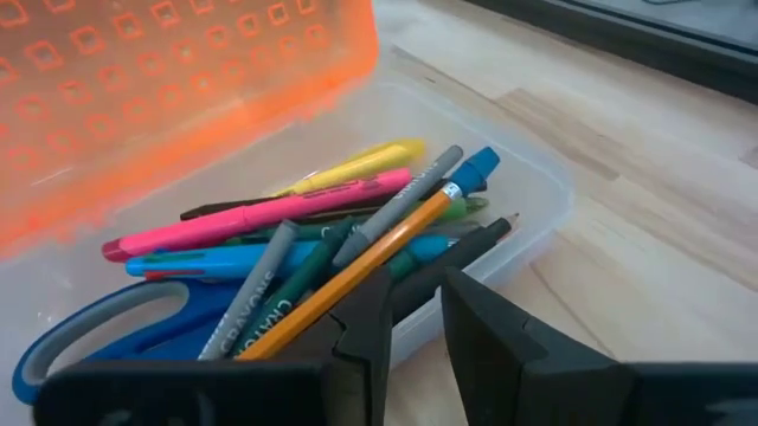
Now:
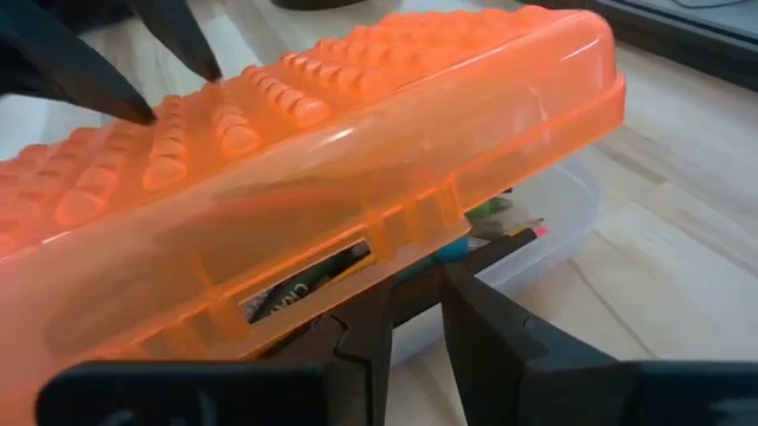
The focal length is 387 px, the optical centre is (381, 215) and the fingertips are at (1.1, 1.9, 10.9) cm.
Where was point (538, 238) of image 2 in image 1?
[512, 235]
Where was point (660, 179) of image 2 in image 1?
[613, 174]
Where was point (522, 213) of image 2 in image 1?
[498, 211]
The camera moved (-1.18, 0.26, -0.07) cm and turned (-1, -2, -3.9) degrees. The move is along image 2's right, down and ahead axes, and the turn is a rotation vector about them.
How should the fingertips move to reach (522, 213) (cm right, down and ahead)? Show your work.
Match in image 1: (498, 211)
Lens distortion: small
Corrected for the turn = (498, 211) rotated by (1, 2, 3.9) degrees = (513, 213)
Parallax in x = 513 - 522 = -9 px, too small to triangulate
Depth ≈ 17.5 cm
Right of the camera = (x - centre x) × depth / focal length = (522 - 381) × 17.5 / 387 = 6.4 cm
Down from the camera = (y - centre y) × depth / focal length = (213 - 215) × 17.5 / 387 = -0.1 cm
Offset = (right, down, depth) - fingertips = (6.4, -0.1, 17.5) - (1.1, 1.9, 10.9) = (5.3, -2.0, 6.6) cm
If I closed now, would that point be between the fingertips? no
